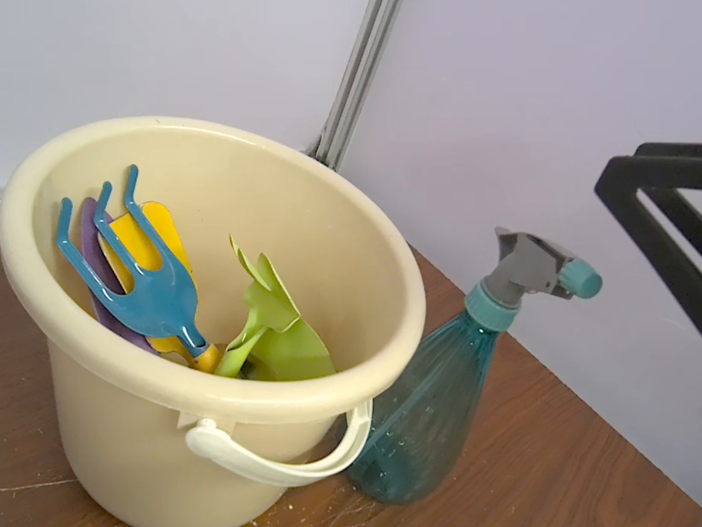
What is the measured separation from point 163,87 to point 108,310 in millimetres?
388

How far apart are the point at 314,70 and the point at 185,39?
22.4cm

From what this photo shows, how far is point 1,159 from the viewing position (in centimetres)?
49.1

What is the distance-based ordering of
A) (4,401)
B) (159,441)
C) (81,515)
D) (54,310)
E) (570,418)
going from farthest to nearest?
(570,418) > (4,401) > (81,515) > (159,441) > (54,310)

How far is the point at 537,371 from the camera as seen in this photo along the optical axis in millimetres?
607

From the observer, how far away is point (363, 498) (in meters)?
0.39

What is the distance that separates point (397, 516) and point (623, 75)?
47.7cm

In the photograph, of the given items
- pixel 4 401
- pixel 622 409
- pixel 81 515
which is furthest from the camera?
pixel 622 409

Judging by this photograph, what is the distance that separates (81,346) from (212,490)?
0.12 meters

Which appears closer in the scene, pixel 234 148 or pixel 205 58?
pixel 234 148

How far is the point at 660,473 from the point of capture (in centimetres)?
56.5

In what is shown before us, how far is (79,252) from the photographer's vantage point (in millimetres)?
256

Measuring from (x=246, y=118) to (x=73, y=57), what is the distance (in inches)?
9.99

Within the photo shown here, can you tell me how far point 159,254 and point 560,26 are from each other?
0.52 metres

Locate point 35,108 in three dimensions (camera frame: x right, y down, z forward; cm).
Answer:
(-30.9, -13.9, 49.4)

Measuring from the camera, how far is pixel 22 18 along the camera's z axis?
1.456 feet

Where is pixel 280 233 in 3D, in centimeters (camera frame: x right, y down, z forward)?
(-5.4, -1.8, 38.1)

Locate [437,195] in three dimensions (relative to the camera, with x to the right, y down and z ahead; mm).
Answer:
(118, -85, 762)

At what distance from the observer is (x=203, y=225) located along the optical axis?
36.2cm

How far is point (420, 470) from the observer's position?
37.2 cm

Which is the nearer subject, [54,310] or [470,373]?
[54,310]

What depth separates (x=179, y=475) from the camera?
0.26 meters

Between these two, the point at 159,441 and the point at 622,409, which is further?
the point at 622,409
